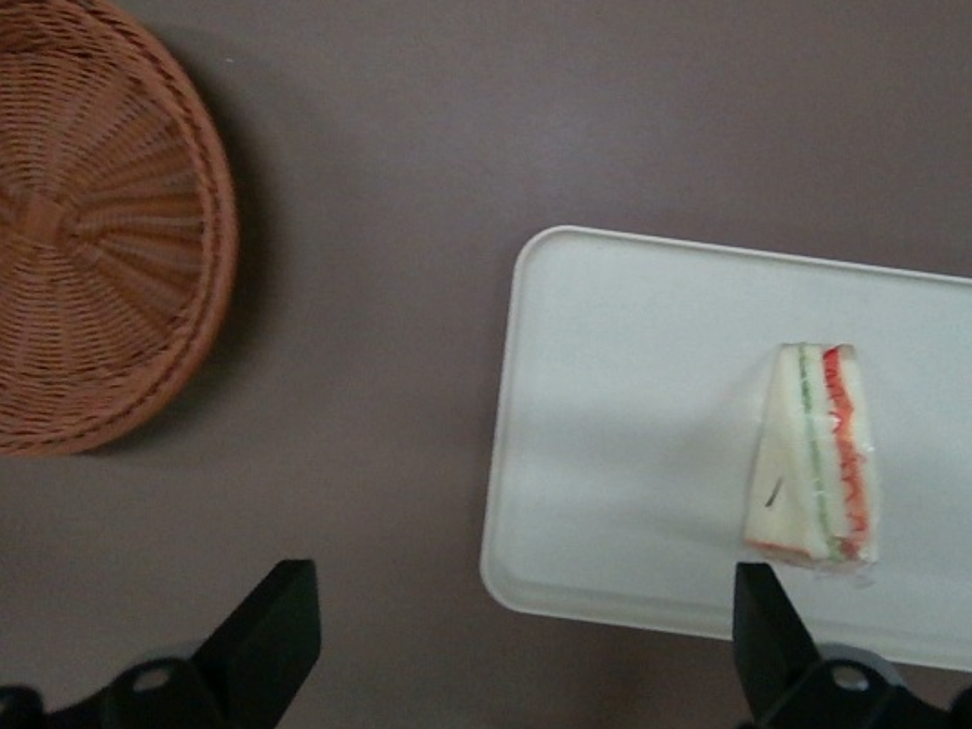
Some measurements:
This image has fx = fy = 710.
**What is the longest dimension of the sandwich? A rough figure will do.**
14 cm.

**will need to grip the sandwich, how wide is it
A rough figure will do.**
8 cm.

**How far apart are the sandwich at (816, 460) and the reddish-brown basket at (89, 246) in real space, point to point? A rough figure will do.**
49 cm.

**Camera distance of the sandwich? A rough figure will do.**
43 cm.

